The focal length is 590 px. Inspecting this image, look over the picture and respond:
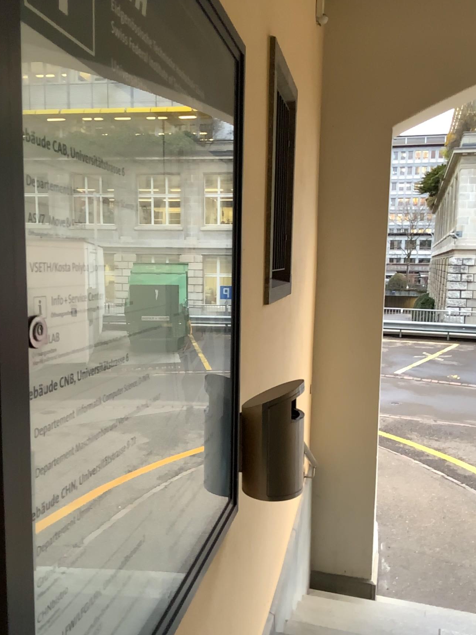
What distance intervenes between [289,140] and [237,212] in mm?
1044

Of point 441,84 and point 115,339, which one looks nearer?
point 115,339

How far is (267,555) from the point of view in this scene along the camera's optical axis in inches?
87.5

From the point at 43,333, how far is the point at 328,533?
13.1ft

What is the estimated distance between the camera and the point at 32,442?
0.60 m

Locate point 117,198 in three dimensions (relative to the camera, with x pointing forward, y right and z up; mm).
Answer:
(786, -161, 160)

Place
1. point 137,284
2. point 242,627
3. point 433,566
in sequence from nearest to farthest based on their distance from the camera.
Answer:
1. point 137,284
2. point 242,627
3. point 433,566

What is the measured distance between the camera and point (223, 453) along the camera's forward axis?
1.52 meters

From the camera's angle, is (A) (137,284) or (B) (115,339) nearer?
(B) (115,339)

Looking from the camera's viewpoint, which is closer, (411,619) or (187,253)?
(187,253)

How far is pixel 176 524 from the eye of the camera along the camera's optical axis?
107cm

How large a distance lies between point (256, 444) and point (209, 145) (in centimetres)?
84

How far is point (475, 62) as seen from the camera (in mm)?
3617

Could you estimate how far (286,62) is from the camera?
245 cm

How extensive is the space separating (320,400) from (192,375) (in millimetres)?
3028

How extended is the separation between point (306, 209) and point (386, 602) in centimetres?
275

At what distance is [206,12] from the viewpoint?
3.66ft

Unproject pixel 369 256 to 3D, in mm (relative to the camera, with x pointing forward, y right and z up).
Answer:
(3950, 892, 412)

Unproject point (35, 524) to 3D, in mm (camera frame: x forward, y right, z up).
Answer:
(606, -210, -215)

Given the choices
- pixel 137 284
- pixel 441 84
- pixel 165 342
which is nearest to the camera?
pixel 137 284

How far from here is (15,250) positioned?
1.63ft

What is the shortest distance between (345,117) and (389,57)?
1.50 feet

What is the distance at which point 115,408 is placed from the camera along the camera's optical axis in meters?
0.80
